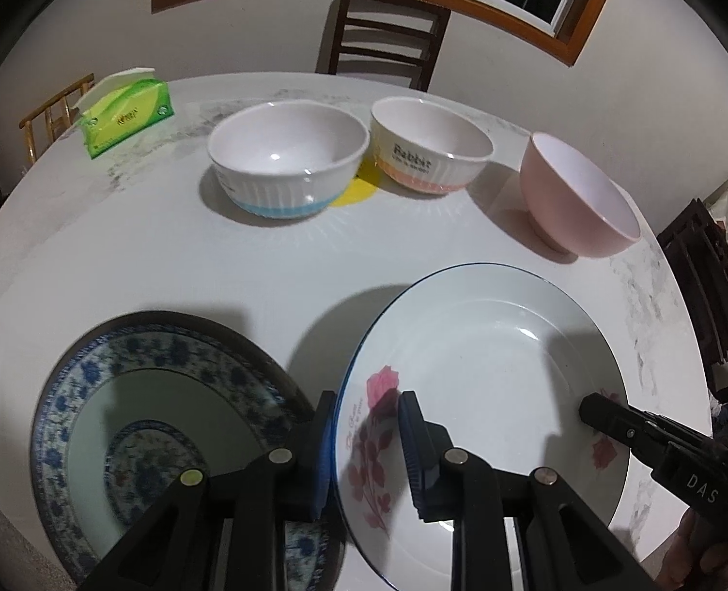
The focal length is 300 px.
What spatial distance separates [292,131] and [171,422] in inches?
9.31

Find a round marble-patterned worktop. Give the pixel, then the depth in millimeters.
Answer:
[130,275], 172 millimeters

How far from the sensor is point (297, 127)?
0.22 meters

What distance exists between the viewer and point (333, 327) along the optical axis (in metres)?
0.18

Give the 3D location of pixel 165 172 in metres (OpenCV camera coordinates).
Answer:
(-0.201, -0.130, 0.235)

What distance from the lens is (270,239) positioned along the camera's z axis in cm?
20.7

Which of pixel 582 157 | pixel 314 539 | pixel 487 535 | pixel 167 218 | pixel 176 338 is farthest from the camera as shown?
pixel 582 157

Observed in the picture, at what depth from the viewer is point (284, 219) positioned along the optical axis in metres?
0.22

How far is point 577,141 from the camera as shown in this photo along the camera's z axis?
943 millimetres

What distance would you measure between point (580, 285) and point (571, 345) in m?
0.15

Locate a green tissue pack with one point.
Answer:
[129, 115]

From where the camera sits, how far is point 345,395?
0.343 ft

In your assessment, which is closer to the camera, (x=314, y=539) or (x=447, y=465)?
(x=447, y=465)

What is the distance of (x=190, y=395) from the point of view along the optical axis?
5.15 inches

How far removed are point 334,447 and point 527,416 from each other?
111 mm

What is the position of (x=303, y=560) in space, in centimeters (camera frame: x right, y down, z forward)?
(-3.0, 12.5, 9.7)

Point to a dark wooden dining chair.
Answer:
(384, 38)

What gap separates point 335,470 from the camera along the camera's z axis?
0.287 feet

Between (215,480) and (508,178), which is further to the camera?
(508,178)

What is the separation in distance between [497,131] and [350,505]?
0.53 metres
